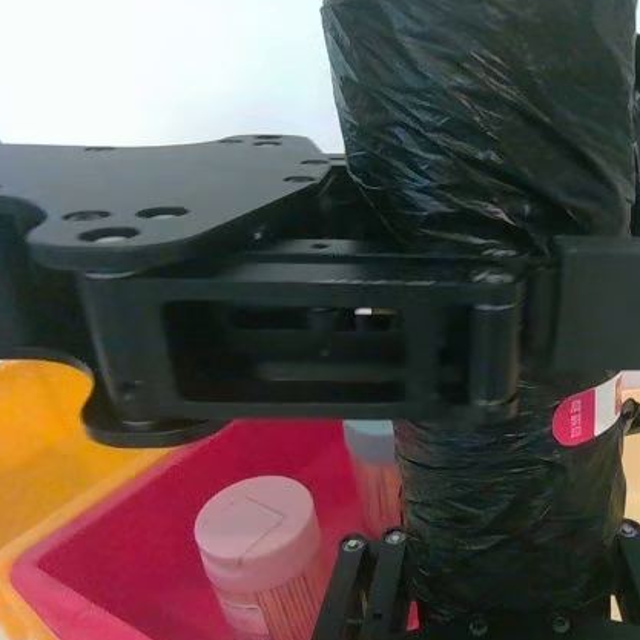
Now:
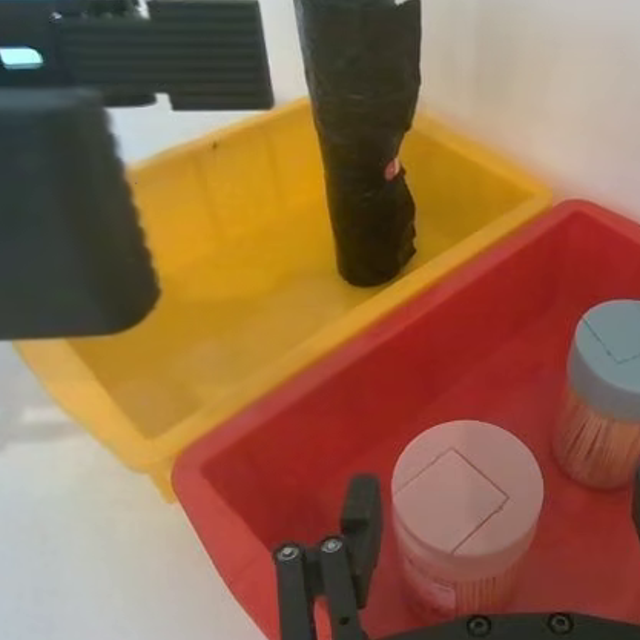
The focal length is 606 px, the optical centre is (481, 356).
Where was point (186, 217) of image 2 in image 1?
[21, 411]
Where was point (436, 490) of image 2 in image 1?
[229, 523]
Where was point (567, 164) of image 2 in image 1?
hidden
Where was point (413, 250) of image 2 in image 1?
hidden
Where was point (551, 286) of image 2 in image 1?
hidden
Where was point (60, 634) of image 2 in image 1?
out of view
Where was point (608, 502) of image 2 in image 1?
hidden
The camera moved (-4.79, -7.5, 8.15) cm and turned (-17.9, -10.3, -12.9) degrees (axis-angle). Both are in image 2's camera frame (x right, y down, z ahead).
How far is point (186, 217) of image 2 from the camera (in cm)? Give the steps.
In image 1: (21, 411)
Lens distortion: too large to triangulate
Estimated depth ≈ 35.5 cm
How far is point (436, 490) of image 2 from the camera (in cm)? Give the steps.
In image 1: (229, 523)
Lens distortion: small
With the camera's turn undone = (229, 523) rotated by (17.9, 10.3, 12.9) degrees = (345, 283)
Parallax in y = 283 − 490 = -207 px
Pixels from centre = 283 − 356 = -73 px
Depth = (focal length × move down − pixels from centre × move ahead) ÷ parallax = (606 × (-7.5) − (-73) × 8.15) ÷ (-207) = (-4545 − (-594.95)) ÷ (-207) = -3950.05 ÷ (-207) = 19.1 cm
